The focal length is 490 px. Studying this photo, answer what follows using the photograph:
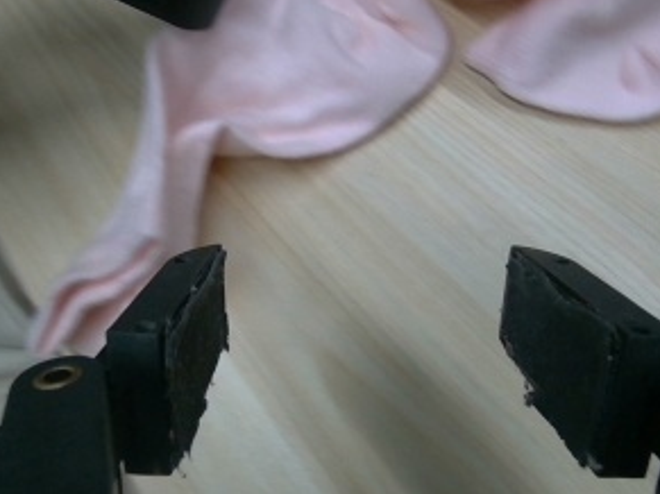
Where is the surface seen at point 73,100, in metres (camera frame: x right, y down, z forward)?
(-0.103, -0.059, 0.195)

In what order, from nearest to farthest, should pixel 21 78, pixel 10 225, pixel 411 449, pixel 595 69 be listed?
pixel 411 449
pixel 595 69
pixel 10 225
pixel 21 78

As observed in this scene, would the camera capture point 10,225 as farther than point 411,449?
Yes

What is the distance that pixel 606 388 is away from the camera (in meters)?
0.067

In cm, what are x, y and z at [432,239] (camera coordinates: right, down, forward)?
(3.1, -0.2, 14.9)

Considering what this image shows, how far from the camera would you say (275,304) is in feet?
0.494

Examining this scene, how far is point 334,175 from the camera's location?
16.2cm

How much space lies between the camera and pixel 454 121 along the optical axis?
0.161 meters

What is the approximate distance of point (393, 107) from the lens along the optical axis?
16.7 cm

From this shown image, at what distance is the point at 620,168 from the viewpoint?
14.6 cm

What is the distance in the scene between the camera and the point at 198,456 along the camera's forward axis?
0.456ft

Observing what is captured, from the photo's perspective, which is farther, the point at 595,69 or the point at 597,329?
the point at 595,69

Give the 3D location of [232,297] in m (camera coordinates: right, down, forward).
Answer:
(-0.030, 0.016, 0.154)

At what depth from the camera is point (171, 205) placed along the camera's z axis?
170mm

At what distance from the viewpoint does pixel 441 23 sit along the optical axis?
175mm

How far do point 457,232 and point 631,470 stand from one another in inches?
3.45

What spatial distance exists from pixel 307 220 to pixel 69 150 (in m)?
0.101

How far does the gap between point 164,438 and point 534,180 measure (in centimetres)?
12.7

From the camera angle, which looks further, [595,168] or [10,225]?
[10,225]

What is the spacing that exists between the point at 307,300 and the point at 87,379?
8.9cm

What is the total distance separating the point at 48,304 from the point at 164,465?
0.124 metres

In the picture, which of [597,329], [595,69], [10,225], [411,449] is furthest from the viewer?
[10,225]

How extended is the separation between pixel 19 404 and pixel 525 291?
0.081 m
